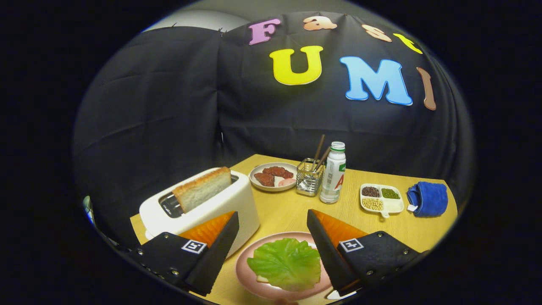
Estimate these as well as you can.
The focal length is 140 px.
farther from lens, the point at (x=386, y=187) or the point at (x=167, y=215)	The point at (x=386, y=187).
the point at (x=320, y=105) depth (from camera)	0.62 meters.
which farther the point at (x=175, y=104) or the point at (x=236, y=145)	The point at (x=236, y=145).
the point at (x=286, y=109) distance from lens	0.70 meters.
dist the point at (x=286, y=109) to the point at (x=386, y=187)	0.64 meters.
viewer distance to the point at (x=264, y=143)	0.83 meters.
